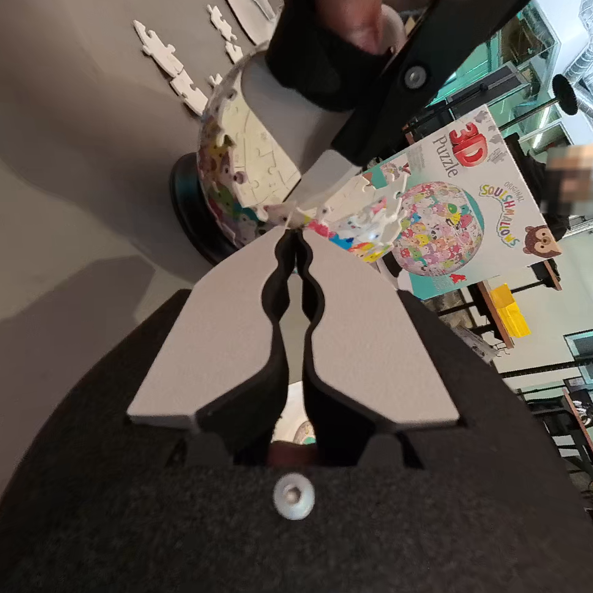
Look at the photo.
How much is the distance from the surface at 497,402 to the surface at 494,234? Reply in plain English.
Answer:
My estimate is 384 millimetres.
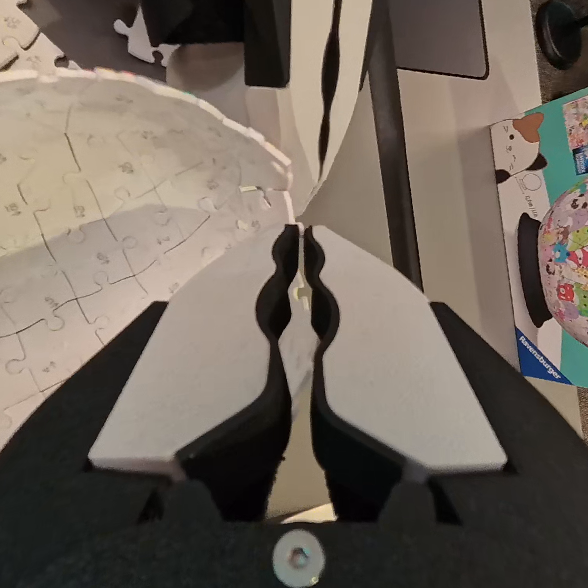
How much is the distance from the surface at 3,456 to the surface at 348,145? Reply in plain English.
Answer:
My estimate is 229 millimetres.
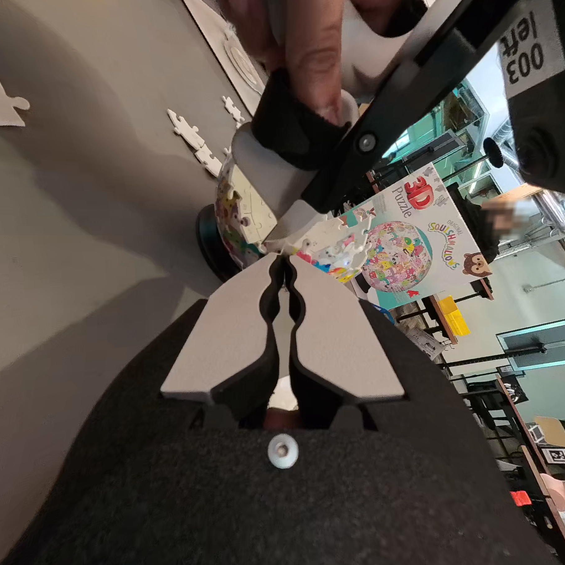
How much is the distance from the surface at 296,84 to the surface at 48,152? Reply in plain English.
Answer:
My estimate is 132 millimetres.
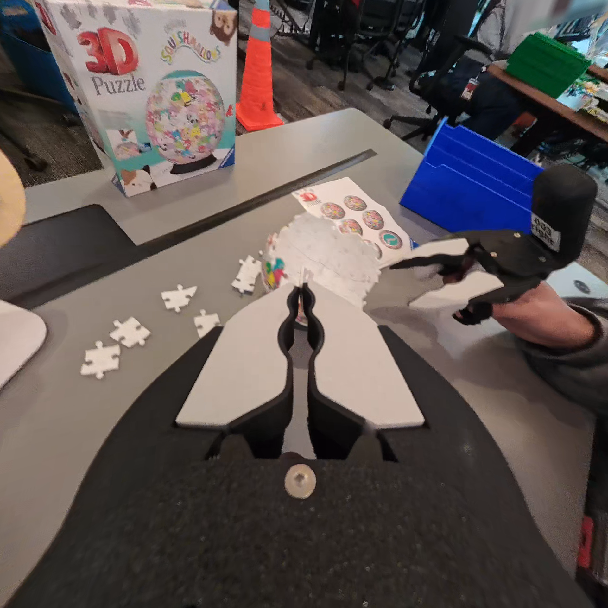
How much is the distance from the surface at 553,404 to the surface at 455,408? Reply in plain English.
Answer:
My estimate is 444 millimetres.
